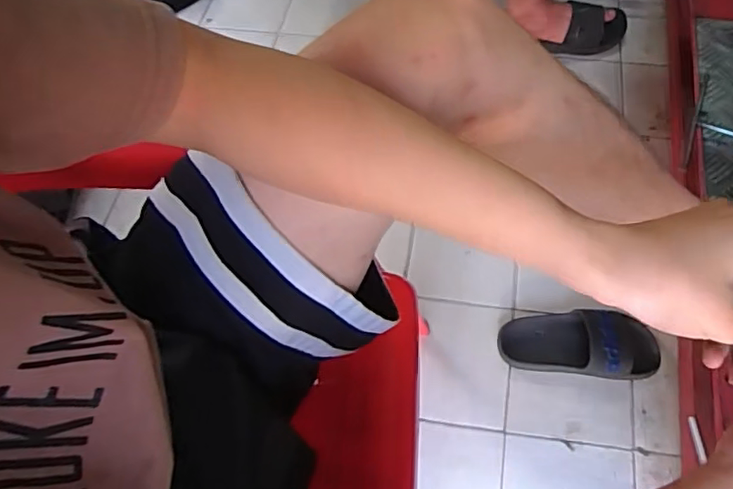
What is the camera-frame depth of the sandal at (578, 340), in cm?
92.5
